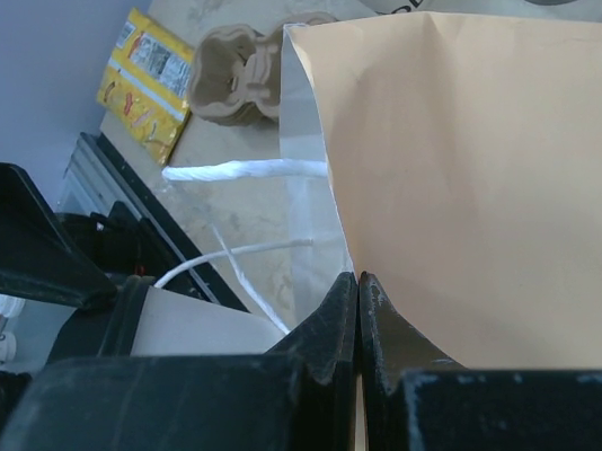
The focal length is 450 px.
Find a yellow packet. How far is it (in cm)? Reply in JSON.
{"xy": [143, 87], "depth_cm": 66.6}
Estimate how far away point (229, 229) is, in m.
0.571
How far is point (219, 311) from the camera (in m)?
0.182
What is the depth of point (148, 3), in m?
0.736
